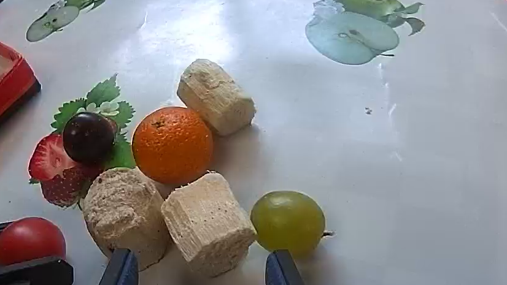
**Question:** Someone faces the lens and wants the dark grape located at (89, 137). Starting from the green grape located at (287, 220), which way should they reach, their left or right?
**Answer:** right

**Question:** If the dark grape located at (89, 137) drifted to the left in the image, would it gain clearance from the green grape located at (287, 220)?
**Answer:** yes

